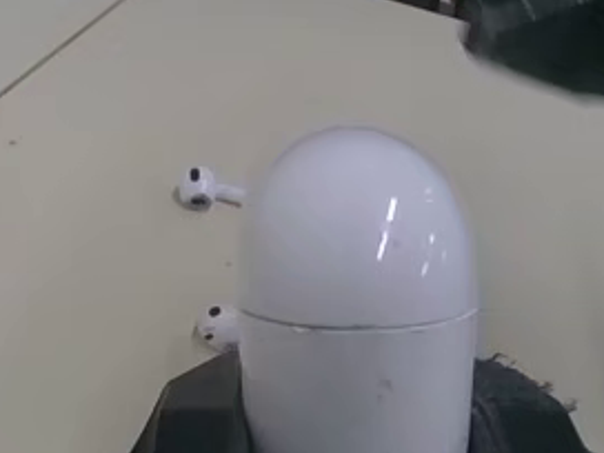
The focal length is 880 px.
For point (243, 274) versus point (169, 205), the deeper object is point (169, 205).
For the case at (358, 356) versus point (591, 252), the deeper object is point (591, 252).
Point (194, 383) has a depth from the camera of 7.8 centimeters.
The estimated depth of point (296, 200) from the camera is 7.4 centimeters.
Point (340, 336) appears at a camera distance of 7.0 centimeters.
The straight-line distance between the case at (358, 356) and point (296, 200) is 1.4 centimeters.
